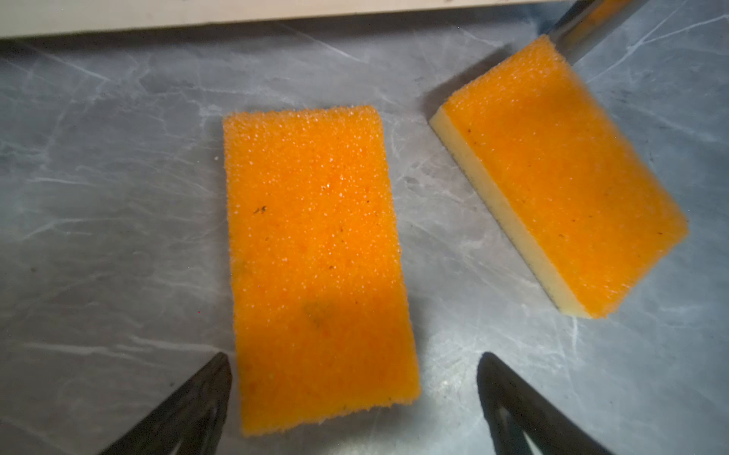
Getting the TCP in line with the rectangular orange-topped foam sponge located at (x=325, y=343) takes 1.1 cm to the left and 0.6 cm up.
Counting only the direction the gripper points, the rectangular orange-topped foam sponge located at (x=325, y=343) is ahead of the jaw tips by 0.6 cm.
